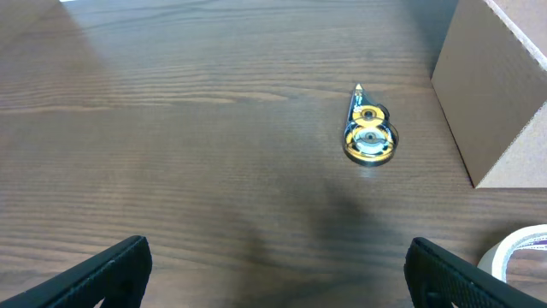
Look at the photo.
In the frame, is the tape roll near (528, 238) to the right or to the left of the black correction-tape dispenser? Right
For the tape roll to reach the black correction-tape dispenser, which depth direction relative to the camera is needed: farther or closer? Farther
